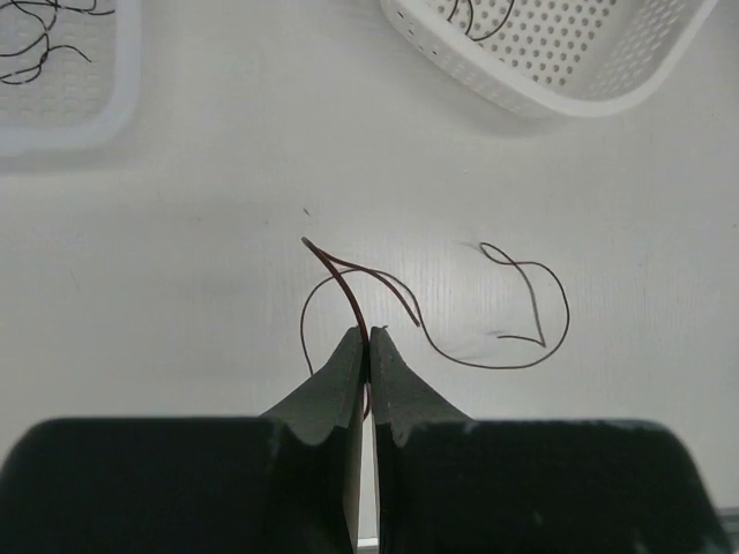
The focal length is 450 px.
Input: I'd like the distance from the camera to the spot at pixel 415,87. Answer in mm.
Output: 366 millimeters
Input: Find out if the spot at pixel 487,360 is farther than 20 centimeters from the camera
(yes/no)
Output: Yes
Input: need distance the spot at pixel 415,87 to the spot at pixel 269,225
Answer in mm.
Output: 162 millimeters
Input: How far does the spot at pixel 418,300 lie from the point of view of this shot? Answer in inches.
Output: 14.7 inches
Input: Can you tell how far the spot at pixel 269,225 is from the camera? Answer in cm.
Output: 35.8 centimeters
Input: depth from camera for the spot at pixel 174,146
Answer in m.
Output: 0.348 meters
